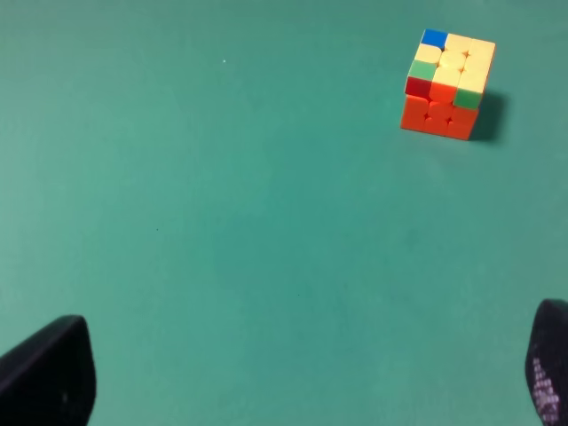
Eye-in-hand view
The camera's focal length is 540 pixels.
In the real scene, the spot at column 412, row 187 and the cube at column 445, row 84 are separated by 66 mm, point to point.
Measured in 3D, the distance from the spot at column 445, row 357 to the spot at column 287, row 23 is 268 mm.
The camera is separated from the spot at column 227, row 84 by 387 mm.
